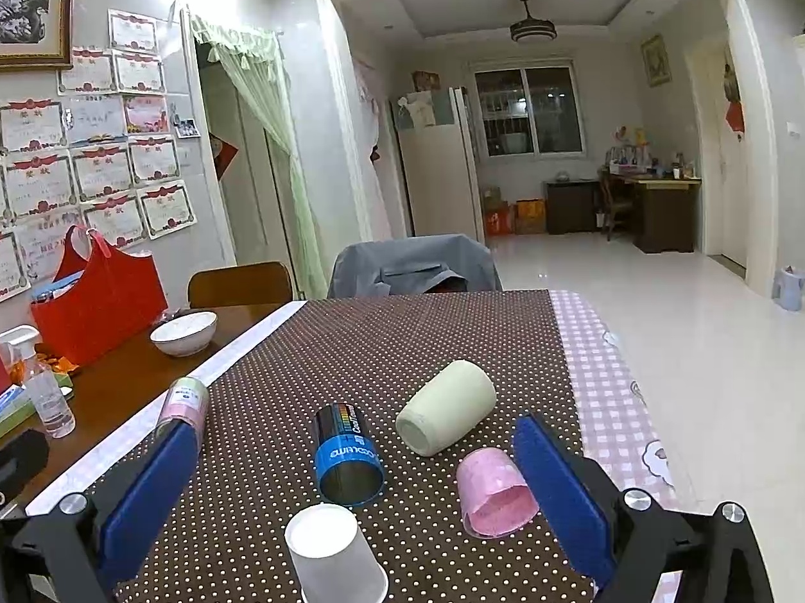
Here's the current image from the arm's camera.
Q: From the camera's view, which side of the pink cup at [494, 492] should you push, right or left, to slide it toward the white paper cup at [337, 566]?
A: Right
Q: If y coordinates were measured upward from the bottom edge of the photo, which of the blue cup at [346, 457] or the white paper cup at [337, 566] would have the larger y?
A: The blue cup
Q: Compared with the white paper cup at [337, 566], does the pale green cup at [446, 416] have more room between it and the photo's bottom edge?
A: Yes
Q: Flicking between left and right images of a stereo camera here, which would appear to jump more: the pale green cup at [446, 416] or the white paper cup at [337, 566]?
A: The white paper cup
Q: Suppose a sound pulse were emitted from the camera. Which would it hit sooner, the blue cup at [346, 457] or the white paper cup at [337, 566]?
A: The white paper cup
